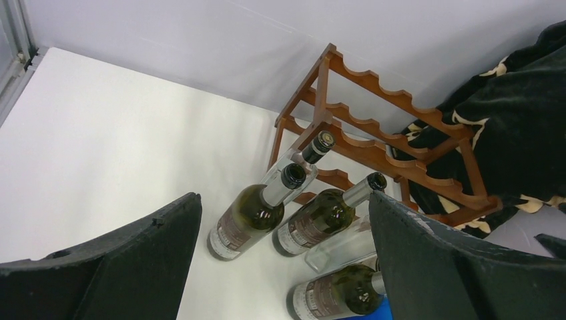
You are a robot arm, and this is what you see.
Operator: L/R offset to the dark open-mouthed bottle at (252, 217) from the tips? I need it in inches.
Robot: left by 1.8 in
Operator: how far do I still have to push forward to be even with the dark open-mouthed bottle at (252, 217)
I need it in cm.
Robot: 11.2 cm
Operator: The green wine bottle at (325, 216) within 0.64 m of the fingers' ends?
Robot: yes
